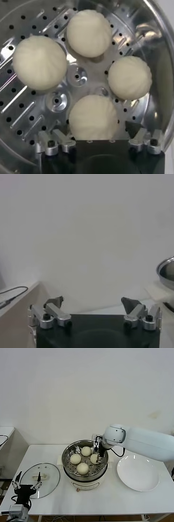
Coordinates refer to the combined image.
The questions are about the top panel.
Q1. What's the distance to the steamed baozi at 40,62 from the camera position (cm)?
A1. 19.7 centimetres

Q2. Is the steamed baozi at 40,62 small enough across to fit a 9 centimetres opening? Reply YES or NO.
A2. YES

